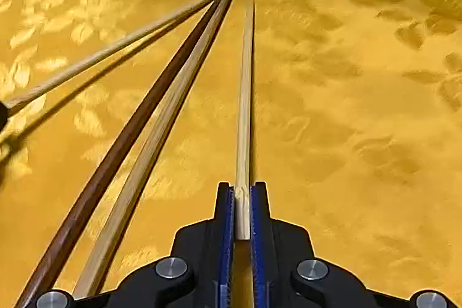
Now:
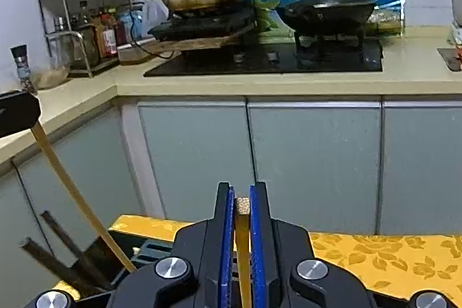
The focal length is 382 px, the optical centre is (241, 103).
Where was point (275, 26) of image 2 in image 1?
out of view
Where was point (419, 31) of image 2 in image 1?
out of view
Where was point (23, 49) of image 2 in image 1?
out of view
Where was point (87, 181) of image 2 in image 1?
out of view
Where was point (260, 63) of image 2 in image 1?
out of view
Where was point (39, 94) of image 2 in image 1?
out of view
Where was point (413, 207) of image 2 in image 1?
out of view
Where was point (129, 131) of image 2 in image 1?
out of view
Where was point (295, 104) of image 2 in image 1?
out of view
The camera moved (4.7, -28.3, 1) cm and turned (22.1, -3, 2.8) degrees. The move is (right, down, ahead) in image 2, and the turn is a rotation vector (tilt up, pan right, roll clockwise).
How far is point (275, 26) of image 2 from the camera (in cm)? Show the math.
In image 1: out of view, so can't triangulate
Depth: about 152.0 cm
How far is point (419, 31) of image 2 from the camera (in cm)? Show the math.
In image 1: out of view, so can't triangulate
Depth: about 132.1 cm
